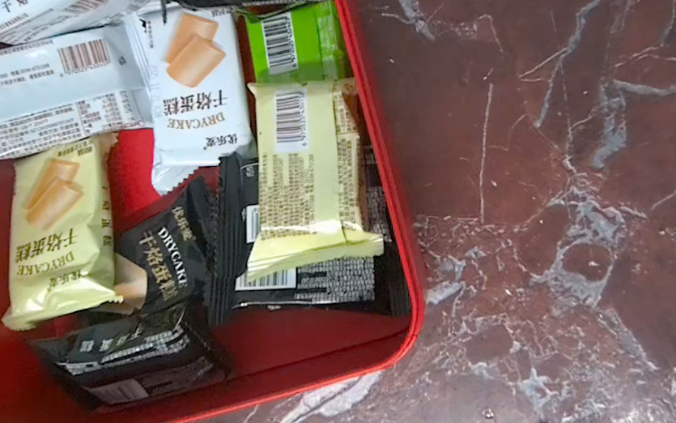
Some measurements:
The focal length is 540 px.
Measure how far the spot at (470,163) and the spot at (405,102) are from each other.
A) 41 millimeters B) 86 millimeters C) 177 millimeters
A
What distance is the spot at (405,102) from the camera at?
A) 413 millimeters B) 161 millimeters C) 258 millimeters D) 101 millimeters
C
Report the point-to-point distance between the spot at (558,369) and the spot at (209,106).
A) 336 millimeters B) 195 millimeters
B
